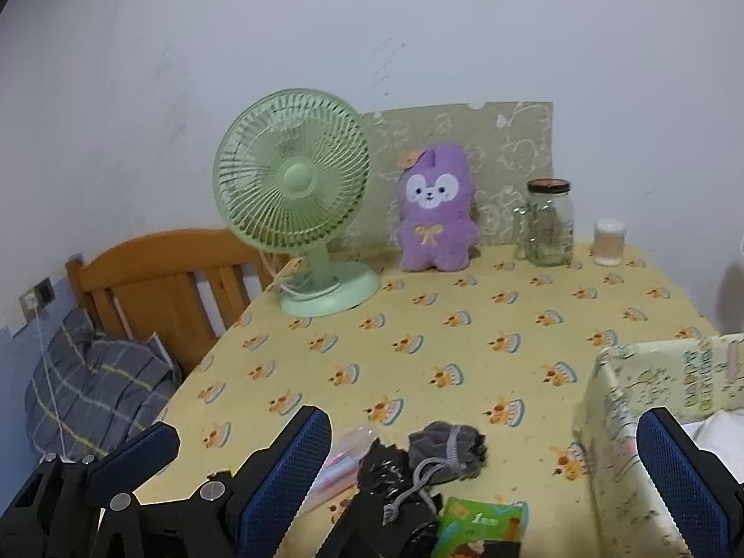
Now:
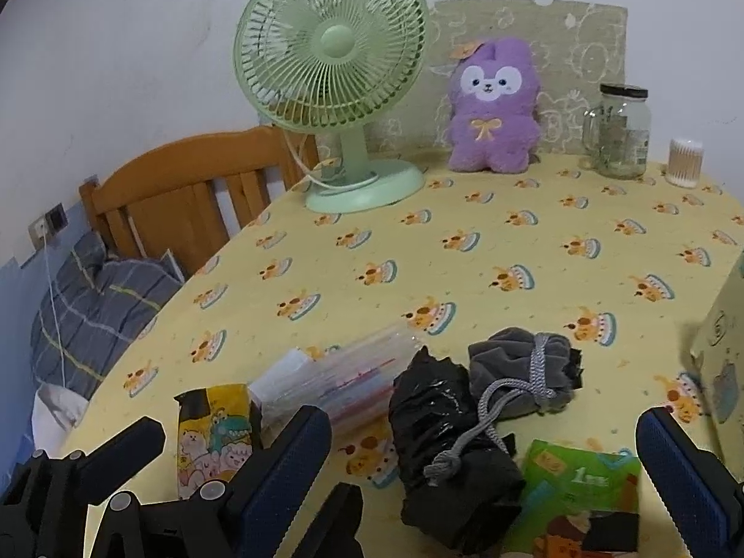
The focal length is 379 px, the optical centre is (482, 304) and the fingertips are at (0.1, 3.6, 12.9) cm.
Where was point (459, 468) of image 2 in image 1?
[397, 514]
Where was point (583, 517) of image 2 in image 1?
[479, 543]
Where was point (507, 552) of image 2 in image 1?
out of view
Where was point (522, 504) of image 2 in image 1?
[439, 536]
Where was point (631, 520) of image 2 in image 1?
[514, 546]
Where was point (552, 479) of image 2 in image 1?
[459, 521]
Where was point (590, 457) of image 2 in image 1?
[487, 507]
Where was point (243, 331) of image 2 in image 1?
[244, 423]
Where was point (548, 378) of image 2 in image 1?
[460, 456]
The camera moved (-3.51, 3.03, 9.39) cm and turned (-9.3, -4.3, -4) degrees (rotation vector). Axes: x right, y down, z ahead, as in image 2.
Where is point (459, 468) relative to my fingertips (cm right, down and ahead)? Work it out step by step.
Match in image 1: (397, 514)
Lens distortion: too large to triangulate
Depth by eye ≈ 13.3 cm
Right of the camera ≈ -0.9 cm
Down from the camera ≈ 6.2 cm
From the fingertips = (right, down, depth) − fingertips = (-0.9, 6.2, 13.3) − (0.1, 3.6, 12.9) = (-1.0, 2.6, 0.4) cm
Between the fingers? no
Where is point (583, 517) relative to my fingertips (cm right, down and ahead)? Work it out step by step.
Match in image 1: (479, 543)
Lens distortion: too large to triangulate
Depth by eye ≈ 12.8 cm
Right of the camera ≈ 4.0 cm
Down from the camera ≈ 8.4 cm
From the fingertips = (right, down, depth) − fingertips = (4.0, 8.4, 12.8) − (0.1, 3.6, 12.9) = (3.9, 4.8, -0.1) cm
Between the fingers? no
